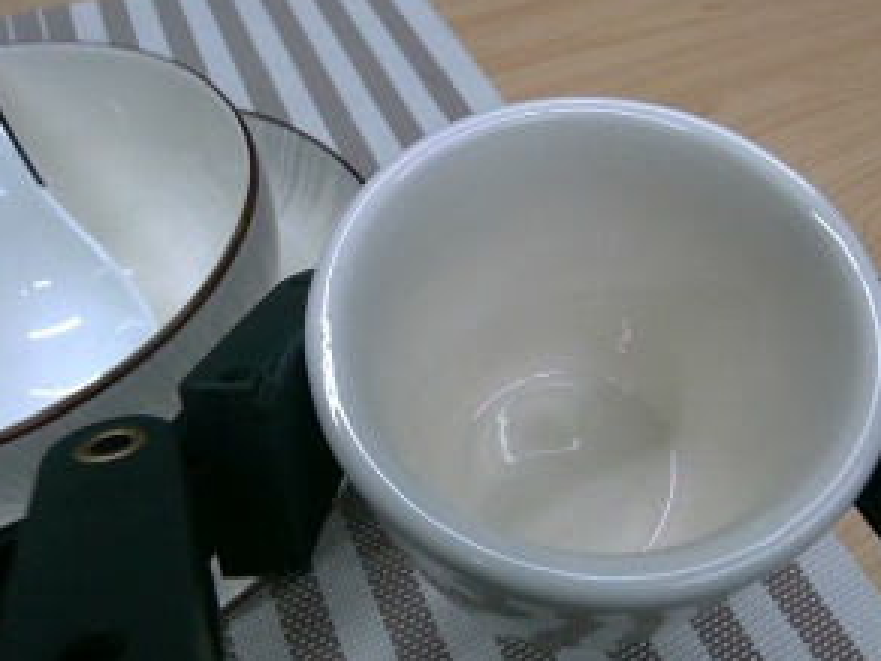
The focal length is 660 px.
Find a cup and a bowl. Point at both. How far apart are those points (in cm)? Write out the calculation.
Cup: pixel (601, 345), depth ≈ 12.2 cm
Bowl: pixel (131, 131), depth ≈ 17.0 cm
Gap in the image plane ≈ 13.0 cm
Depth gap = 17.0 - 12.2 = 4.8 cm
Total distance = √(gap in the image plane² + depth gap²) = √(13.0² + 4.8²) = 13.9 cm
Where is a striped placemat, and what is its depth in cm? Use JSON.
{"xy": [327, 46], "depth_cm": 29.1}
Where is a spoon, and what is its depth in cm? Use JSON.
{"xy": [58, 321], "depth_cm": 15.5}
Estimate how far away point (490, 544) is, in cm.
6.4
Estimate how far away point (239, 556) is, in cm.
7.9
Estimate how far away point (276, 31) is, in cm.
29.6
